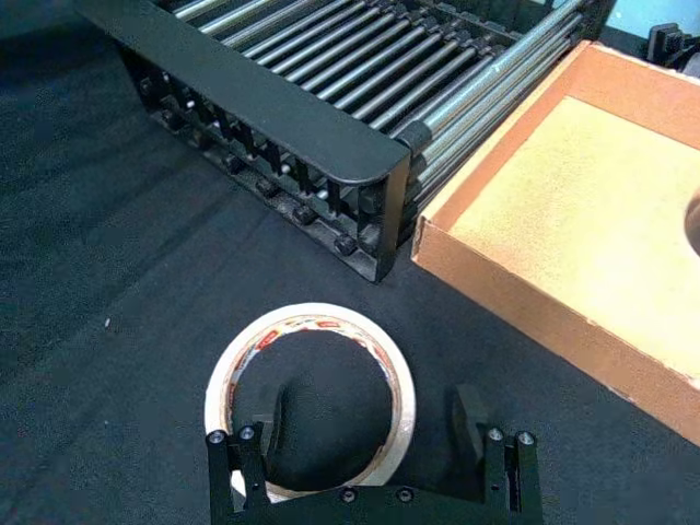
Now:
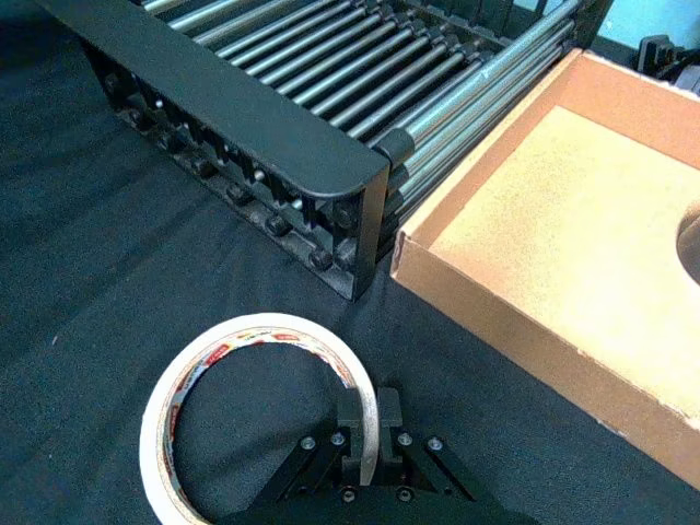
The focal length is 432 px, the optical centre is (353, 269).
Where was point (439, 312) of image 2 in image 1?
[457, 292]
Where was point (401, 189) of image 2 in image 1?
[420, 177]
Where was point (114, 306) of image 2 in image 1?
[157, 291]
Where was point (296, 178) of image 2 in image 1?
[326, 167]
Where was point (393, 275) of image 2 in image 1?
[413, 258]
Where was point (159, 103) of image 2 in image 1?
[190, 104]
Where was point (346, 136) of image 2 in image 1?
[368, 128]
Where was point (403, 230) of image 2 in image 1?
[423, 215]
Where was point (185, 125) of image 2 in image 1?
[215, 123]
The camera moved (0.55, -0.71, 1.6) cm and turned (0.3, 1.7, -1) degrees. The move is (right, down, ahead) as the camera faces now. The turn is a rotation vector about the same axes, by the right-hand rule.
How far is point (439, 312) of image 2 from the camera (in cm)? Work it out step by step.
Same point in image 1: (457, 292)
Lens distortion: small
Without the rotation = (457, 292) rotated by (-0.3, -1.7, 1) degrees = (443, 296)
Disparity in y = 296 − 312 = -16 px
Pixels from centre = 296 − 269 = 27 px
Depth = (focal length × move down − pixels from centre × move ahead) ÷ disparity = (432 × (-0.71) − 27 × 1.6) ÷ (-16) = (-306.72 − 43.2) ÷ (-16) = -349.92 ÷ (-16) = 21.9 cm
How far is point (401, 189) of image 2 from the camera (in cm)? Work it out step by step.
Same point in image 1: (420, 177)
Lens distortion: small
Without the rotation = (420, 177) rotated by (-0.3, -1.7, 1) degrees = (408, 181)
Disparity in y = 181 − 189 = -8 px, too small to triangulate
Depth by eye ≈ 19.3 cm
